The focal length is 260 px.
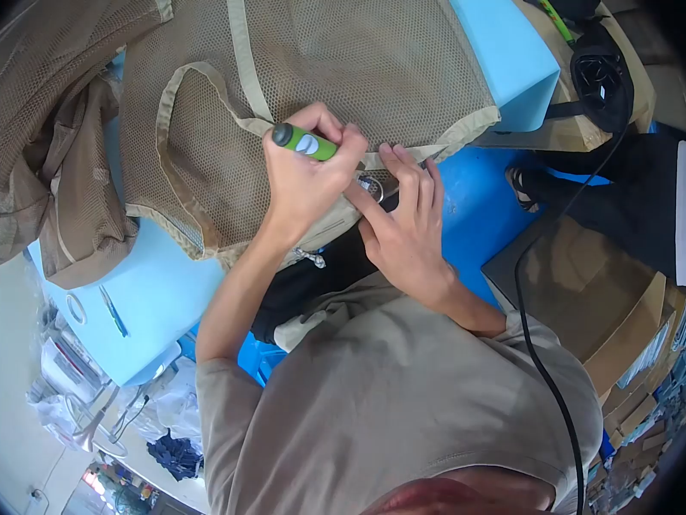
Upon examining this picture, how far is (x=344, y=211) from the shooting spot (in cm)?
28.8

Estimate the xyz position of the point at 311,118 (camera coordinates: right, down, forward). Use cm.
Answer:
(-2.5, -11.6, 19.7)

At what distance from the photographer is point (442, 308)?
1.004 ft

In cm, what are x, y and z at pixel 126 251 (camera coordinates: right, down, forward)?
(-33.0, -1.2, 30.3)

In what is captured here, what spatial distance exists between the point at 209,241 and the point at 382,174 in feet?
0.672

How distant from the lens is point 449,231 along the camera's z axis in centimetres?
105.5

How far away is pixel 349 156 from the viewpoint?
211mm

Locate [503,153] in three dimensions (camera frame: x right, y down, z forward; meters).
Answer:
(0.714, -0.455, 0.936)

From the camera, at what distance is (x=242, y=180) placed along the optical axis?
28.5cm

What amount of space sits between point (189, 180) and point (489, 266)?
1.159 m

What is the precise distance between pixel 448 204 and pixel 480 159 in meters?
0.261

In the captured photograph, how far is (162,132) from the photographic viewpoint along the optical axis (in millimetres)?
242

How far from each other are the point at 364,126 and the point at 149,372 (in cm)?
98.3

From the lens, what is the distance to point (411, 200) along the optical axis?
252 millimetres

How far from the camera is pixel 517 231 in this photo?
1028mm

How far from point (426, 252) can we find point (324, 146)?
0.521ft

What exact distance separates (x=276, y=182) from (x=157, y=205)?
0.633 ft

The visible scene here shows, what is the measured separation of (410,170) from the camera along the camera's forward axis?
0.785 feet
